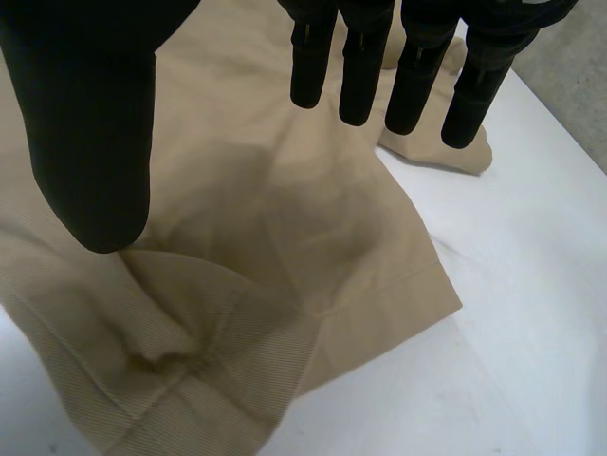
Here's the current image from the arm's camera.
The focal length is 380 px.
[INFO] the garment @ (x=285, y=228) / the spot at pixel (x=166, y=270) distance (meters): 0.078
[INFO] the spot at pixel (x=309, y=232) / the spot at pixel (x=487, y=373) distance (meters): 0.152
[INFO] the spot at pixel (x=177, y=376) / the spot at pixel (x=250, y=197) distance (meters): 0.112
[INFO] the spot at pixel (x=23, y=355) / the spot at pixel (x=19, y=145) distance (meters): 0.109
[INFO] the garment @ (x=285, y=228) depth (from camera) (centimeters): 23.4
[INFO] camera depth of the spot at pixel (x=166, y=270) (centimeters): 18.4
